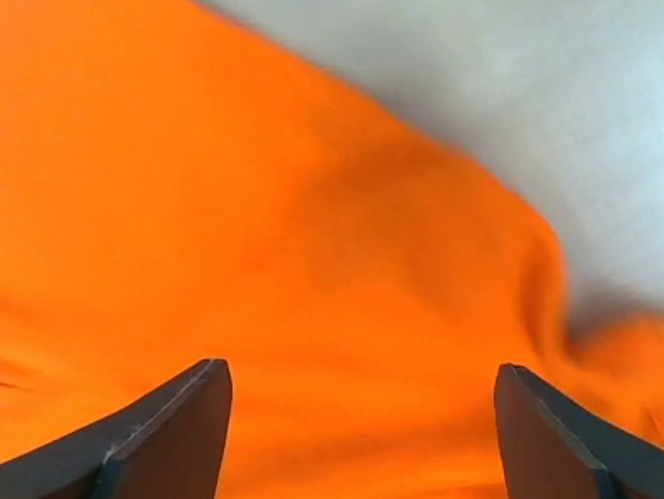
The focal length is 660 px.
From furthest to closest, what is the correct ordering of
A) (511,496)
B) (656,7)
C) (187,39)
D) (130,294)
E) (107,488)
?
(130,294) → (187,39) → (656,7) → (511,496) → (107,488)

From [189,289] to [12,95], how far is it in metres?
0.098

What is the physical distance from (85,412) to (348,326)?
122 mm

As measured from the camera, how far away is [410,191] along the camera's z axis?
8.45 inches

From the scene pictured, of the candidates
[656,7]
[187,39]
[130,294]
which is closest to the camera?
[656,7]

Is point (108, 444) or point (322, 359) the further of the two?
point (322, 359)

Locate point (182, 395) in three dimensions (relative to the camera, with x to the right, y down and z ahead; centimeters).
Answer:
(-2.6, 2.6, 11.7)

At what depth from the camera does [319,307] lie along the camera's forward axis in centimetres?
23.5

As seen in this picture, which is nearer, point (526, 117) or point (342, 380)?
point (526, 117)

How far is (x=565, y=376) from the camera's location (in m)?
0.212

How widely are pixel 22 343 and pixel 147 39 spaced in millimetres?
134

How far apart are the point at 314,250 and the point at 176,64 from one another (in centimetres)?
7.9

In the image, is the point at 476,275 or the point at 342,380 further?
the point at 342,380

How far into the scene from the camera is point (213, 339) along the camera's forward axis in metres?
0.251

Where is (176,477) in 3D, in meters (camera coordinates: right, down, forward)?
(-0.026, 0.038, 0.108)

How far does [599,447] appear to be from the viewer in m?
0.089

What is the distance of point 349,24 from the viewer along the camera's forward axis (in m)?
0.218

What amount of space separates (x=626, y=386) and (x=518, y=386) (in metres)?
0.103

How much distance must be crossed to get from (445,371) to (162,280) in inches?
4.37

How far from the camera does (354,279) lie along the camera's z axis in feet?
0.750

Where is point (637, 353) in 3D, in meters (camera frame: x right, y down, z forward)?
(0.098, 0.033, 0.204)

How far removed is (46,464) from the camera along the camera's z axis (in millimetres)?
85

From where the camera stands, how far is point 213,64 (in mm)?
231
